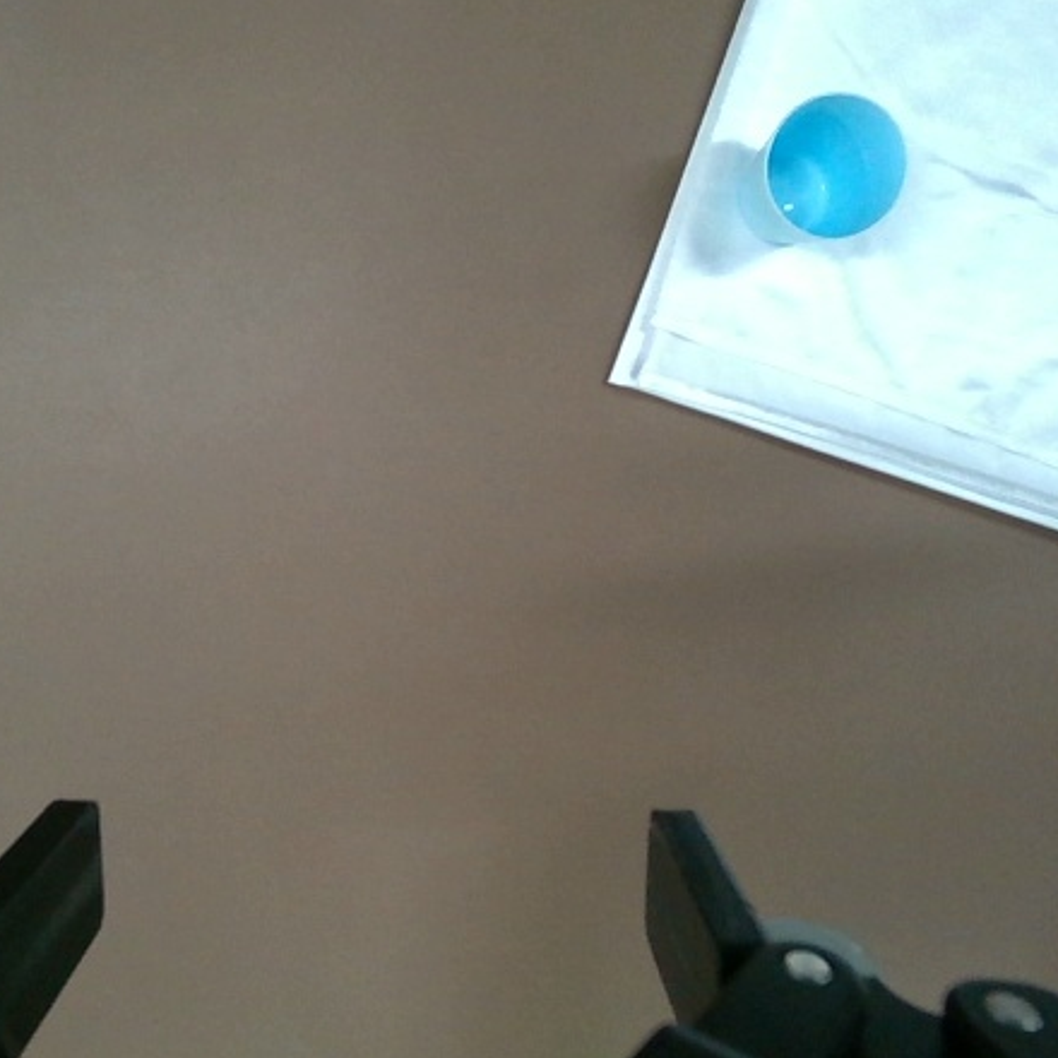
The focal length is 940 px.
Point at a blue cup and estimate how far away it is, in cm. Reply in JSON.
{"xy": [825, 179], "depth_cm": 54.4}
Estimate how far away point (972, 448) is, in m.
0.59
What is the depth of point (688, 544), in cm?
60.4
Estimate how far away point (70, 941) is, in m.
0.14
